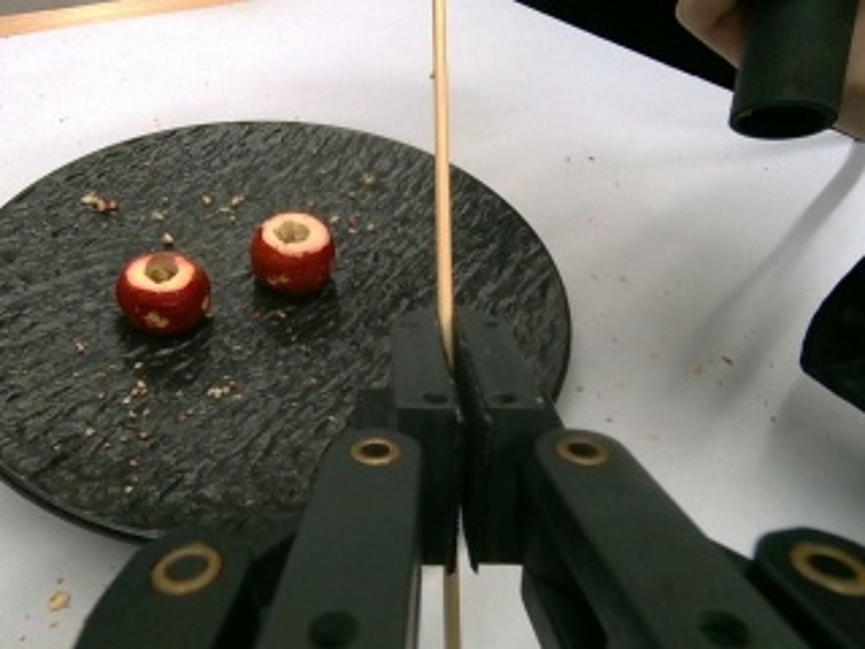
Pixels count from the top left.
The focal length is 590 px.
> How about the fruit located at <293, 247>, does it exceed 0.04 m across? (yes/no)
no
